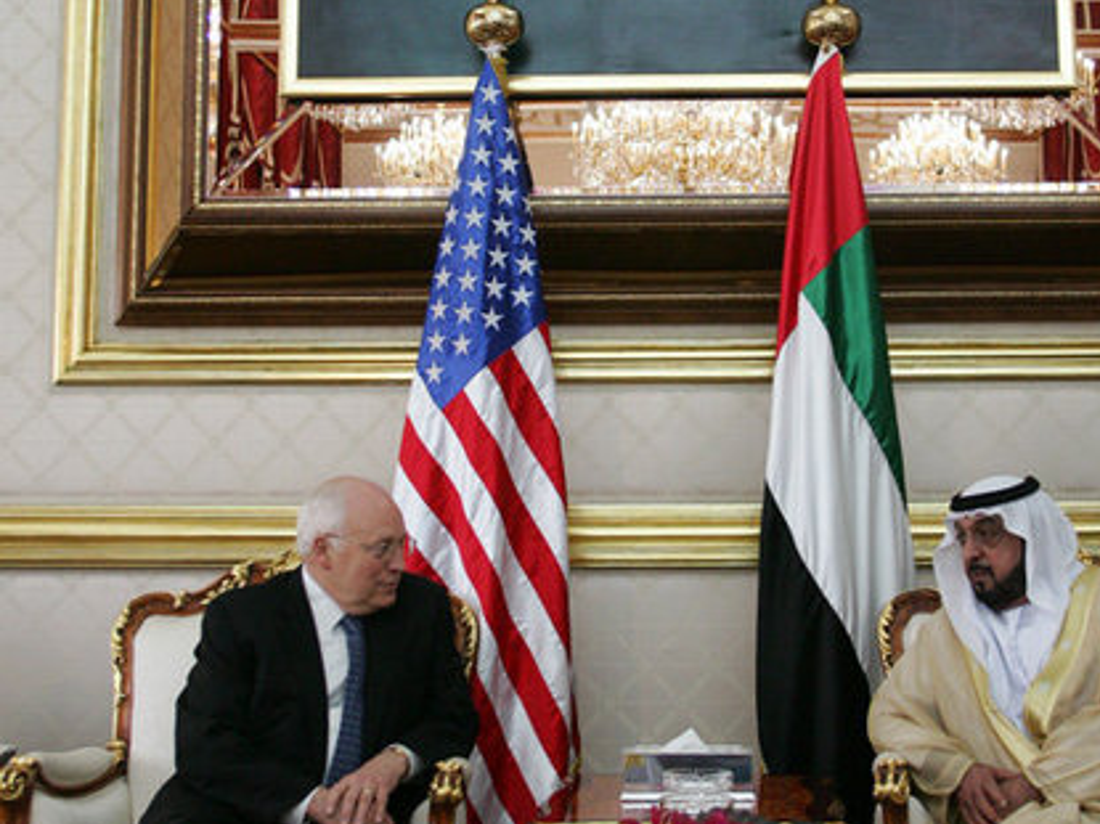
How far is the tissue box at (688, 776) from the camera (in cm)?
374.6
